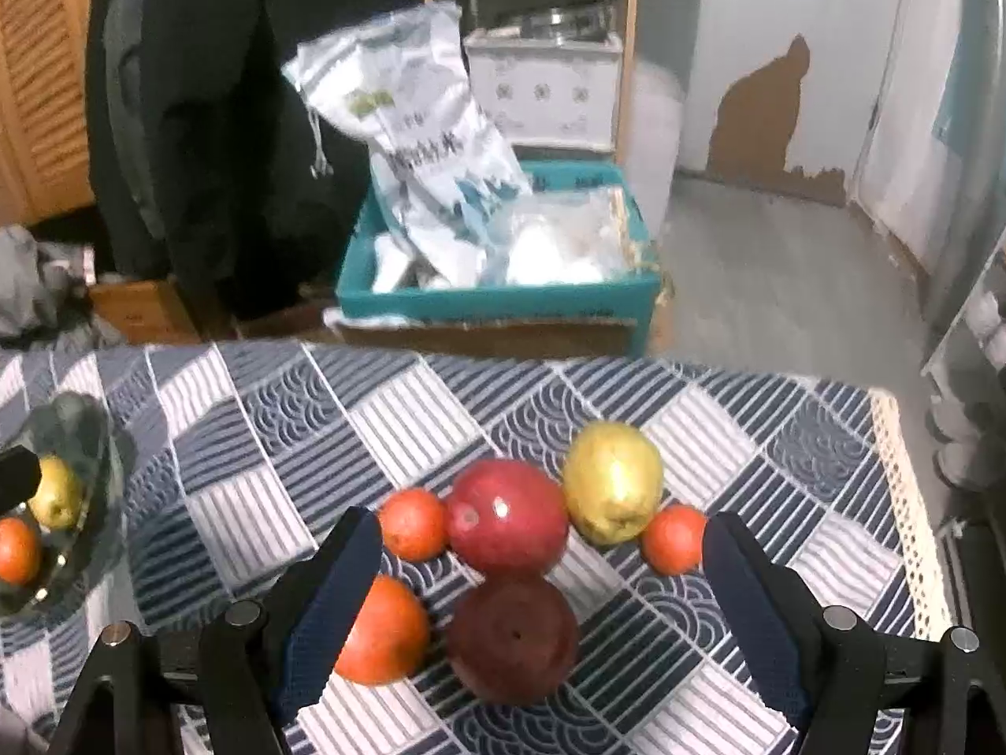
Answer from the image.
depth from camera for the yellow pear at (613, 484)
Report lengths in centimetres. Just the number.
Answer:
26.6
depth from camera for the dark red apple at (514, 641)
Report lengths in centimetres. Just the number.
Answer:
21.6
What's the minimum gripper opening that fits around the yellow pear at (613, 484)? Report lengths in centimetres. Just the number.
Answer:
5.9
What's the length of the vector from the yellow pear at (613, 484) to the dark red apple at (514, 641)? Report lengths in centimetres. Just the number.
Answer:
10.2
